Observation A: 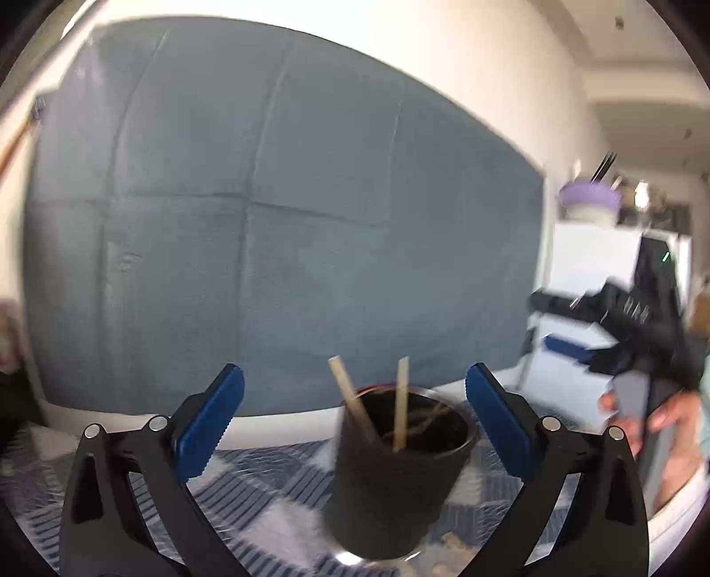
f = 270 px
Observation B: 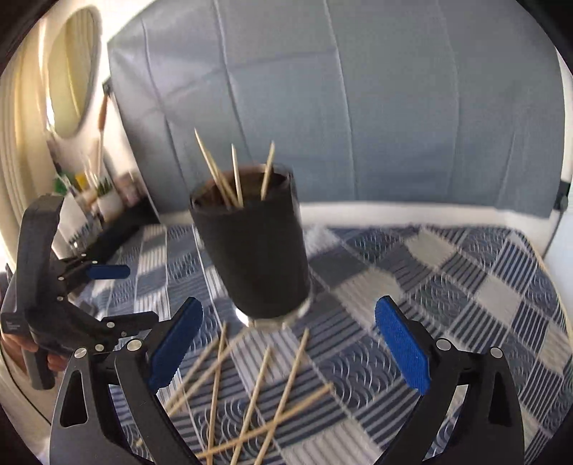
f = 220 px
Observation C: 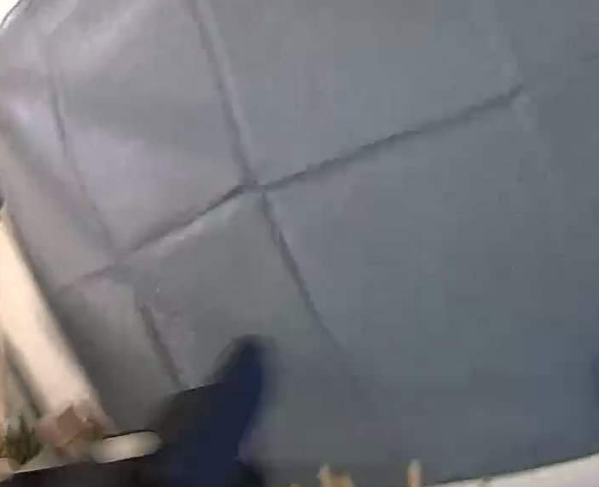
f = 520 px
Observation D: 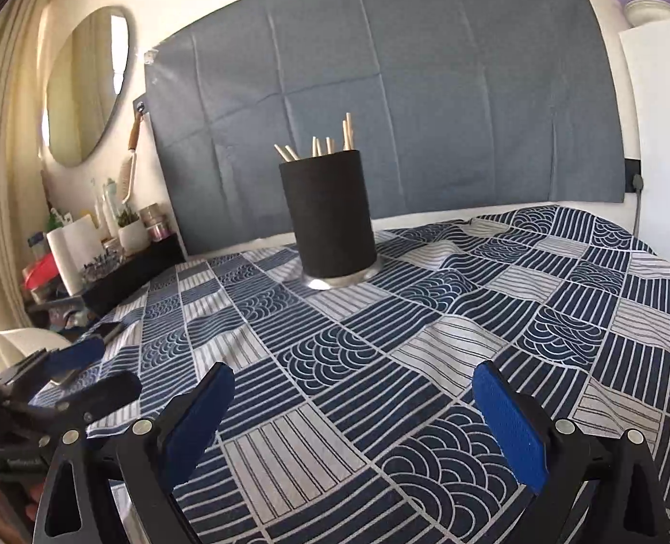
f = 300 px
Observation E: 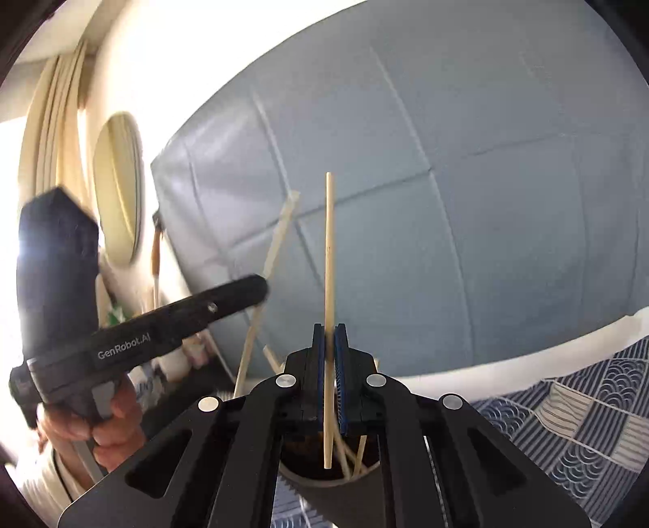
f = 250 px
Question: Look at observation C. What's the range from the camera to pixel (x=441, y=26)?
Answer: 31.4 centimetres

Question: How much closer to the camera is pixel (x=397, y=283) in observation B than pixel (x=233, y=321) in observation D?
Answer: 7.5 centimetres

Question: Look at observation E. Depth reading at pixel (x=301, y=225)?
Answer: 36.9 centimetres

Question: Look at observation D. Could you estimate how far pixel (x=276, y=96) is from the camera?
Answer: 54.5 centimetres

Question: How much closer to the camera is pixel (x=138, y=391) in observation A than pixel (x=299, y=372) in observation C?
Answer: 17.5 centimetres

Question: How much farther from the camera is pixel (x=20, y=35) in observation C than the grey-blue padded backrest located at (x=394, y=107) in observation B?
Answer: 20.7 centimetres

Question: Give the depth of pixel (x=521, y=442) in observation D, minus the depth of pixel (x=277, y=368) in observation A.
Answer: -31.0 centimetres

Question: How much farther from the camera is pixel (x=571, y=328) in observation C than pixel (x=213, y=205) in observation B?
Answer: 10.3 centimetres

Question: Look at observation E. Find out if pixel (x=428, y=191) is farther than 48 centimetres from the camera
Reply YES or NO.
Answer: NO

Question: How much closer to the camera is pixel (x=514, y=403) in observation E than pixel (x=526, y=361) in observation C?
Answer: 13.7 centimetres

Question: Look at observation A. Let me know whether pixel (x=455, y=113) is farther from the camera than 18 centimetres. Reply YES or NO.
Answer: YES

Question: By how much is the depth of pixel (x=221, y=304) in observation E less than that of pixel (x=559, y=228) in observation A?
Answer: 57.9 centimetres

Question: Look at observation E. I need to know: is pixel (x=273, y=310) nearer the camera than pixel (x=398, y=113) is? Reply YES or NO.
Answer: NO

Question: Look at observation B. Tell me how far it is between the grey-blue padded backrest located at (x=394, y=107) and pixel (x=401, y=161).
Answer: 10.2 centimetres

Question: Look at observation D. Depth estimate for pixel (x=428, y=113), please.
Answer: 51.0 centimetres

